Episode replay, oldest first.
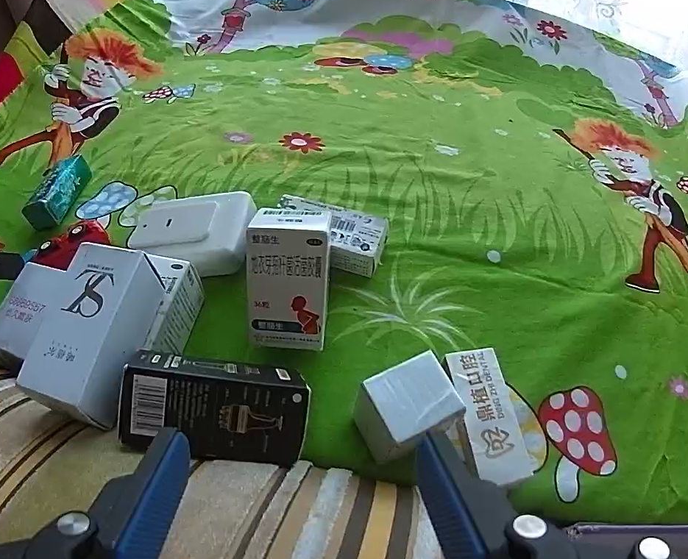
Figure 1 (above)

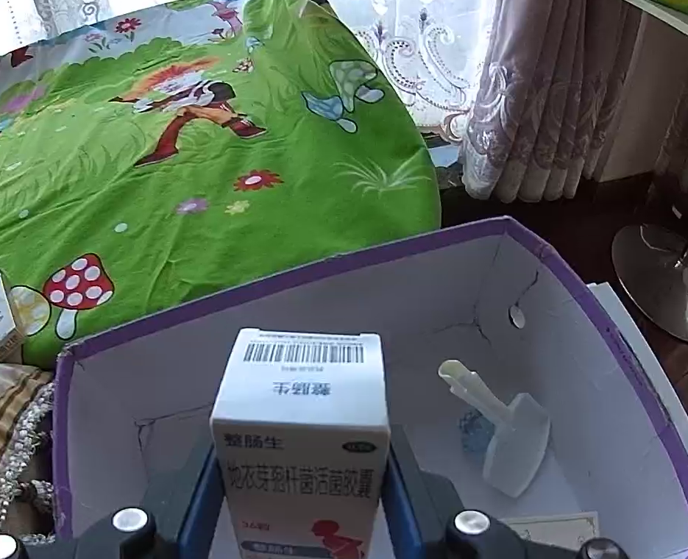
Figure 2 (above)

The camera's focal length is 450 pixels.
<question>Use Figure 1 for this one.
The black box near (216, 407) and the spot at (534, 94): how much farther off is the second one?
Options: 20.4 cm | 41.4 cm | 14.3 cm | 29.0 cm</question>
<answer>29.0 cm</answer>
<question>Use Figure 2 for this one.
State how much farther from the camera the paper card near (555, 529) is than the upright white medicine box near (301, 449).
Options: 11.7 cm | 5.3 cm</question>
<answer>11.7 cm</answer>
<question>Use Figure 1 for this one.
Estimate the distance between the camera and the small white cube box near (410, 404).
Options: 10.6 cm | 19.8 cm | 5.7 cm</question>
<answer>19.8 cm</answer>
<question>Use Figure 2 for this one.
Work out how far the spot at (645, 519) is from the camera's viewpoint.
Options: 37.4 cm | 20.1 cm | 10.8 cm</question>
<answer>20.1 cm</answer>
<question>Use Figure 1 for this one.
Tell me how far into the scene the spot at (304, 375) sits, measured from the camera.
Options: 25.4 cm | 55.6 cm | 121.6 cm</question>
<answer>25.4 cm</answer>
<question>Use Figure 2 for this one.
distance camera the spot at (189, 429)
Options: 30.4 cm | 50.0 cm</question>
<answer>30.4 cm</answer>
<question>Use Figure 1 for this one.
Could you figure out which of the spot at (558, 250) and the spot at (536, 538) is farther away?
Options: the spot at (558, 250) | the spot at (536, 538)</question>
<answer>the spot at (558, 250)</answer>
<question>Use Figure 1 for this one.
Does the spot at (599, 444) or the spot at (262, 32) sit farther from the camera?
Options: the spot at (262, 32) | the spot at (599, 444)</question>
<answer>the spot at (262, 32)</answer>
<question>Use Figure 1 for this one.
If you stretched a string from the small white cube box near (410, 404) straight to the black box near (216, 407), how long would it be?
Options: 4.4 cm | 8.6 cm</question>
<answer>8.6 cm</answer>
